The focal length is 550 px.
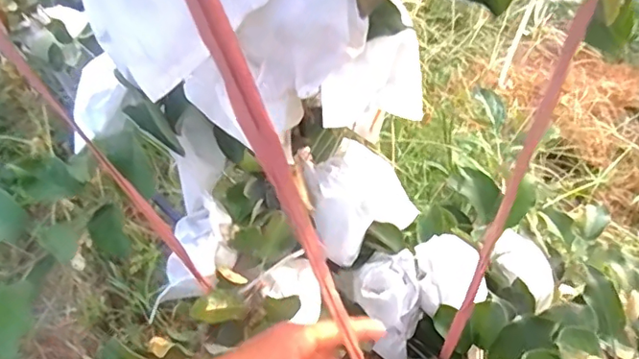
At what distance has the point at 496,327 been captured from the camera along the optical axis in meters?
0.537

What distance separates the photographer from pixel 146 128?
1.583 feet

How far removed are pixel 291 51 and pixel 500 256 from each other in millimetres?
394

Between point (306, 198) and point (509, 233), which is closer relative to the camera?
point (306, 198)

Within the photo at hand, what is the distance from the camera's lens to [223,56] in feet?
0.564

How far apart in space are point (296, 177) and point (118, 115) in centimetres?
18.7

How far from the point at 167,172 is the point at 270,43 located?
21.9 centimetres

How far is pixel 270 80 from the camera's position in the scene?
388mm

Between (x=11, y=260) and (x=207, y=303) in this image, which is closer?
(x=207, y=303)

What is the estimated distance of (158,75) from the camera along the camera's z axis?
1.001ft

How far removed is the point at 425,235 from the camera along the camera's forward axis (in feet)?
1.994

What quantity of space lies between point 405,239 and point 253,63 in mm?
308

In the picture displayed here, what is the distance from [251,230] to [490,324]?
25.1cm

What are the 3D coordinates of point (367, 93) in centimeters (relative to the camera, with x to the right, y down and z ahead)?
(3.6, -6.4, 40.8)

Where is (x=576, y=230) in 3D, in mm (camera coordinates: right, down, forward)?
(375, 75, 805)

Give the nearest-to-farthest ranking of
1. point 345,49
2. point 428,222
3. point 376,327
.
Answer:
point 345,49 → point 376,327 → point 428,222

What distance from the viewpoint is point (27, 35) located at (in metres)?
1.015

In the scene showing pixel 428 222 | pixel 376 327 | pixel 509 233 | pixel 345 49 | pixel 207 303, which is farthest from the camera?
pixel 509 233

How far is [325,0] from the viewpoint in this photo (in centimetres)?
32.3

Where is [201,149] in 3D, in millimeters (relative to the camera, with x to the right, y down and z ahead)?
(-117, -30, 546)

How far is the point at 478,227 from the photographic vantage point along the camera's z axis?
644 millimetres

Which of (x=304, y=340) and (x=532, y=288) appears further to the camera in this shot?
(x=532, y=288)
